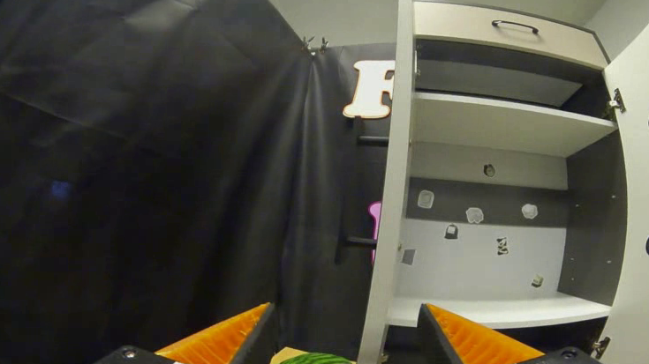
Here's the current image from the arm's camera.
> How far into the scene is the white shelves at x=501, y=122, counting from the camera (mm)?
The white shelves at x=501, y=122 has a depth from the camera of 511 millimetres.
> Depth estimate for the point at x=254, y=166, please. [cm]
The range from the camera to the point at x=254, y=166 is 89.1 centimetres.
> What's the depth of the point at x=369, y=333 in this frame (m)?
The camera is separated from the point at x=369, y=333 by 0.167 metres.
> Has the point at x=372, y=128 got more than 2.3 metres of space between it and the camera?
no
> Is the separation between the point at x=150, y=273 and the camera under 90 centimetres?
yes
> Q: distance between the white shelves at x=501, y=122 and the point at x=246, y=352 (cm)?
A string stretched from the white shelves at x=501, y=122 to the point at x=246, y=352 would measure 62.9 centimetres.
